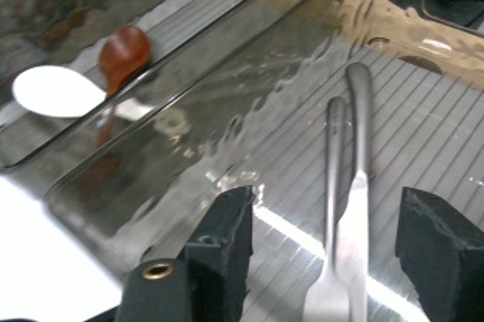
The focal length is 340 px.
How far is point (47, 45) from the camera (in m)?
0.27
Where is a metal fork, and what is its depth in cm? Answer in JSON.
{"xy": [329, 263], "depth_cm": 18.4}
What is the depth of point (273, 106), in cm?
23.9
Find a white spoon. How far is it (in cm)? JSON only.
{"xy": [53, 91], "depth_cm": 25.3}
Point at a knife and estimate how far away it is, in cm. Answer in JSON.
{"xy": [358, 117], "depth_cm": 23.5}
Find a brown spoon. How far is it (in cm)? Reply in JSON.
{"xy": [125, 49], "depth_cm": 27.3}
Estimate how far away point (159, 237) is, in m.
0.20
